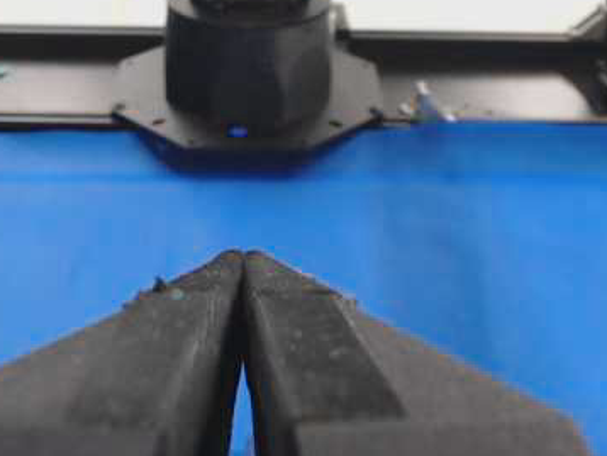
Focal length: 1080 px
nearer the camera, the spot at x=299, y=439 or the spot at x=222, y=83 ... The spot at x=299, y=439.
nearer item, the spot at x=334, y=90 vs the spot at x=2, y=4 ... The spot at x=334, y=90.
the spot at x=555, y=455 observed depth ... 0.088m.
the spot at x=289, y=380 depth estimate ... 0.106m.
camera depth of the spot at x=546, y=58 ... 0.936m.
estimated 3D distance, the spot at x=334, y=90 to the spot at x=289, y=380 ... 0.717m.
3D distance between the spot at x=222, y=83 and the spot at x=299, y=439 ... 0.672m.
